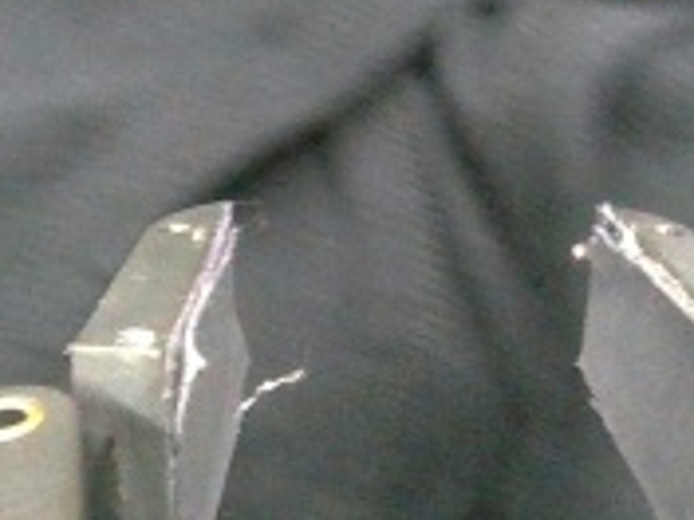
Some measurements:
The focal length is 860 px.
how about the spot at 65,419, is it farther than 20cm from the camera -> no
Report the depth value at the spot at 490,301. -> Depth: 14.1cm.
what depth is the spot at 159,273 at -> The spot at 159,273 sits about 8.9cm away.
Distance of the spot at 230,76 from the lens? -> Its depth is about 16.7cm.
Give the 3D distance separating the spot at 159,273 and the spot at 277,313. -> It's about 5.9cm.
